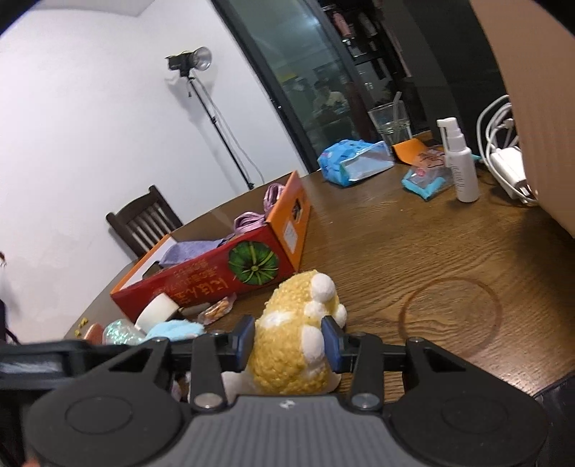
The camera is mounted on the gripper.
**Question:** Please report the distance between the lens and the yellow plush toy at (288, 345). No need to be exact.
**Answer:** Maybe 12 centimeters.

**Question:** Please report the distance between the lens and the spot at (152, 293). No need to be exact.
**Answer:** Maybe 34 centimeters.

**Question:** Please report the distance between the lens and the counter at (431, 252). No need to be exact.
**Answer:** Maybe 22 centimeters.

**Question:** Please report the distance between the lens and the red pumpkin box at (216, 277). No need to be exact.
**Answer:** Maybe 31 centimeters.

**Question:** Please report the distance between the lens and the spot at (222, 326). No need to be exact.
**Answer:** Maybe 28 centimeters.

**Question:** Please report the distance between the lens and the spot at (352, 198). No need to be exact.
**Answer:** Maybe 41 centimeters.

